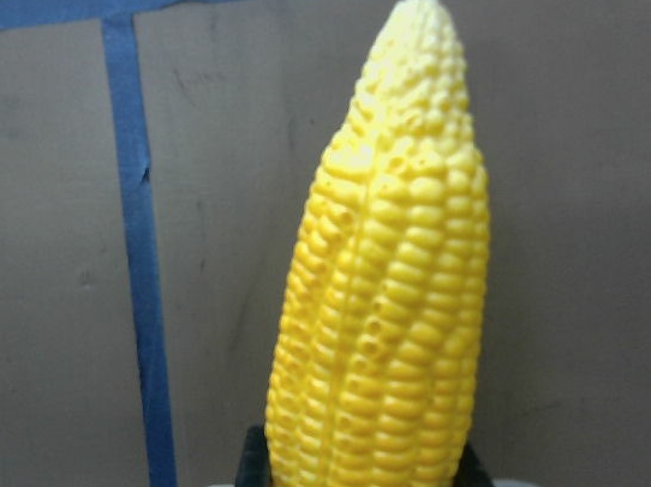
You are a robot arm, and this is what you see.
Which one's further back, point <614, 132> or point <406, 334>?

Point <614, 132>

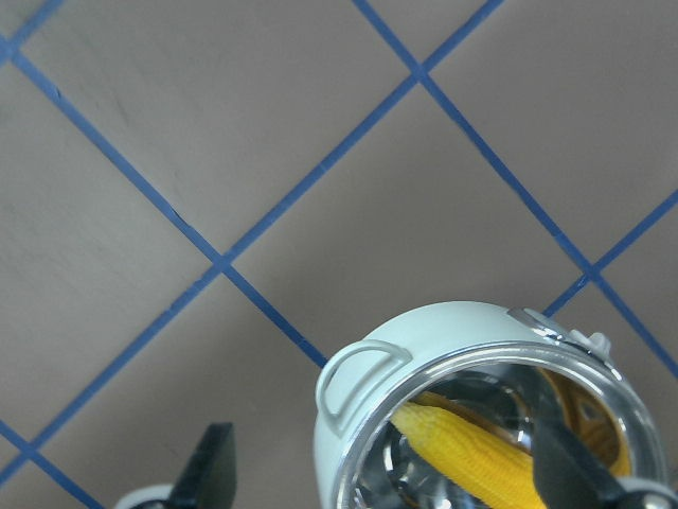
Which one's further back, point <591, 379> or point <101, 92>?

Point <101, 92>

